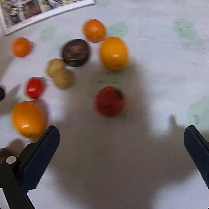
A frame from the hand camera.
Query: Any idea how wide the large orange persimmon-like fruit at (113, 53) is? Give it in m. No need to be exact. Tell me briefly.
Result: About 0.03 metres.
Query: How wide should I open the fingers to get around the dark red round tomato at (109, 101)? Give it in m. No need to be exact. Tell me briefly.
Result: Just about 0.03 metres.
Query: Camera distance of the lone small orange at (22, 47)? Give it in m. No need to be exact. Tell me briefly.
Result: Depth: 0.24 metres.
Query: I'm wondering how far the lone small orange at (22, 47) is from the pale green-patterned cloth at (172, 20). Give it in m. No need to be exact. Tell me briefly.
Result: Around 0.29 metres.
